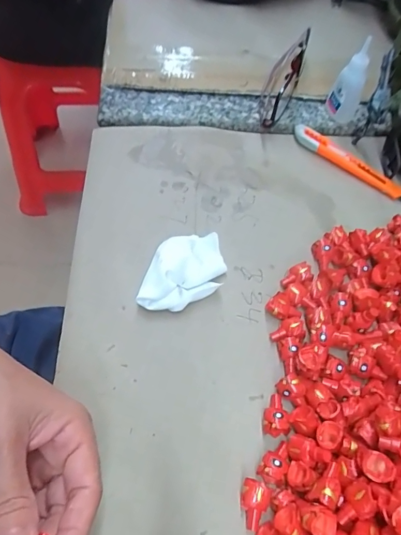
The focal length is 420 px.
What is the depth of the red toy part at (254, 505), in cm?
24.0
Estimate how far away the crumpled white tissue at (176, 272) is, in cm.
31.8
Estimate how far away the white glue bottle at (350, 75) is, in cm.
40.7
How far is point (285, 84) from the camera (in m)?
0.423
